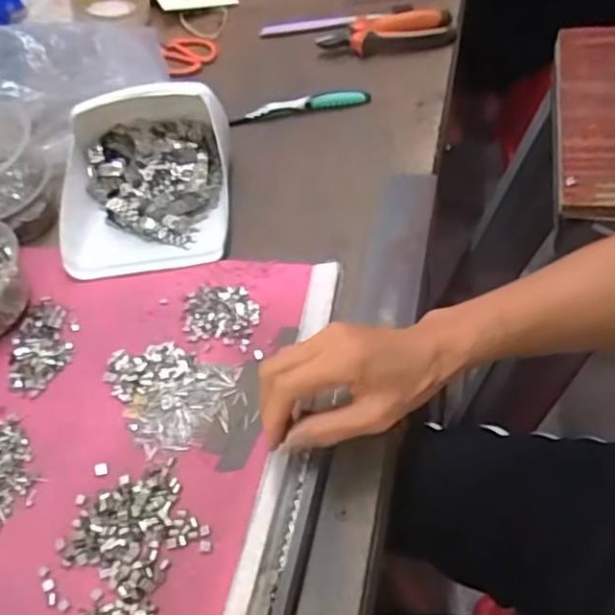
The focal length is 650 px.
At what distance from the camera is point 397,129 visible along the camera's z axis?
652 millimetres

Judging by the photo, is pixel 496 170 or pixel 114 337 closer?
pixel 114 337

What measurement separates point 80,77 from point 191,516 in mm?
511

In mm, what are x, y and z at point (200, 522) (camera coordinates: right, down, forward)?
(-70, 140, 418)

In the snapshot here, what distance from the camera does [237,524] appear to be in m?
0.415

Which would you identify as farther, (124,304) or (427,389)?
(124,304)

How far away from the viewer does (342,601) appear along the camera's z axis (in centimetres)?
39.0

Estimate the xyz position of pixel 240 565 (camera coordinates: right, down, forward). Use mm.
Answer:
(-42, 161, 400)

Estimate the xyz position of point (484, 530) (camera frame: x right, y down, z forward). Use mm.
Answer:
(157, 197, 567)

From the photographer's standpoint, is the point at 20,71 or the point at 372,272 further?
the point at 20,71

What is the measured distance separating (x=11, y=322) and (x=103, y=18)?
17.65 inches

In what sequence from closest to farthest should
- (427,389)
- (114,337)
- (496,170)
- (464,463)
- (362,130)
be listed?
(427,389)
(114,337)
(464,463)
(362,130)
(496,170)

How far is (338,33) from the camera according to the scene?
0.745 meters

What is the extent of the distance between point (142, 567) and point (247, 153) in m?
0.408

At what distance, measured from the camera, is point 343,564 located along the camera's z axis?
1.325 feet

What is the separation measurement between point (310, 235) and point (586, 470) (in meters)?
0.321

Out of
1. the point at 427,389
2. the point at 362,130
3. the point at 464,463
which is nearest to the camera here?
the point at 427,389

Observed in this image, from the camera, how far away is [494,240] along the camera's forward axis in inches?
40.56

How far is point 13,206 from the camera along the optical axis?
589mm

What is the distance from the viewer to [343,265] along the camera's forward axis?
546 millimetres

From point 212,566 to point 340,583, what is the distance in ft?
0.264

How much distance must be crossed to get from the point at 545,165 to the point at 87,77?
592 mm

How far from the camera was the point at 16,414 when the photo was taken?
49.0 cm
